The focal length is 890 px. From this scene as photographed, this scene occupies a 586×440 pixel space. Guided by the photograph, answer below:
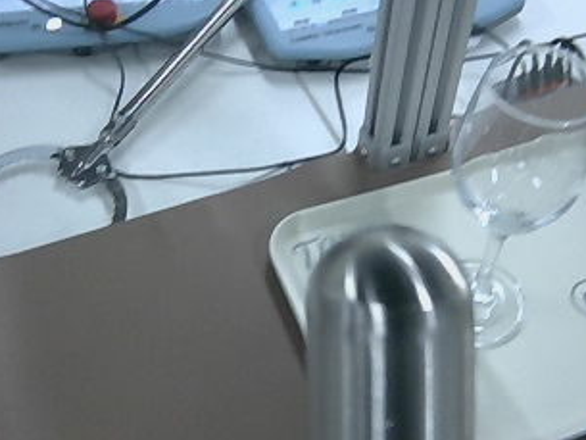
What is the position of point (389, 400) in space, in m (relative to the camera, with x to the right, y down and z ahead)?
(0.012, 0.022, 0.111)

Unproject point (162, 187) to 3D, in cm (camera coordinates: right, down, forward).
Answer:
(-10.9, -2.8, 75.5)

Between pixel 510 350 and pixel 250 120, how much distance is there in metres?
0.343

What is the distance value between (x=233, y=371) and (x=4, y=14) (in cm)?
46.7

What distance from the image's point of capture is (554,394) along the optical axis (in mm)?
568

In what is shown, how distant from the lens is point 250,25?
3.008 ft

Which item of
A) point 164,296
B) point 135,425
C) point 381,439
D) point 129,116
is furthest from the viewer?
point 129,116

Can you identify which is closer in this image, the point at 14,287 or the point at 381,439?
the point at 381,439

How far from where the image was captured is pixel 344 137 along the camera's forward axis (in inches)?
31.76

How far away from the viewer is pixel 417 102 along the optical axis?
25.76 inches

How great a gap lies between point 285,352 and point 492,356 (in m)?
0.139

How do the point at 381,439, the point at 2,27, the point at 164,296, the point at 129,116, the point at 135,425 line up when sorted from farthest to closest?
the point at 2,27
the point at 129,116
the point at 164,296
the point at 135,425
the point at 381,439

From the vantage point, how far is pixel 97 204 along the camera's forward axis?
73.7 centimetres

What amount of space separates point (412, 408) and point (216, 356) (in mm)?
503

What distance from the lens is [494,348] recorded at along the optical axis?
0.592 m

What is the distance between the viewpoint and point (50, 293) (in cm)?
63.8

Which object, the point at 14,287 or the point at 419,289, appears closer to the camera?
the point at 419,289

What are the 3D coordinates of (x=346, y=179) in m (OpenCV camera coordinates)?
(0.044, -0.033, 0.719)

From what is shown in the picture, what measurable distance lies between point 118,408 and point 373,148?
0.899 ft

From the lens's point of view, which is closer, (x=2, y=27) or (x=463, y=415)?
(x=463, y=415)

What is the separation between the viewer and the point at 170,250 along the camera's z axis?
2.215ft

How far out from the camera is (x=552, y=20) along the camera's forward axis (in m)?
0.914
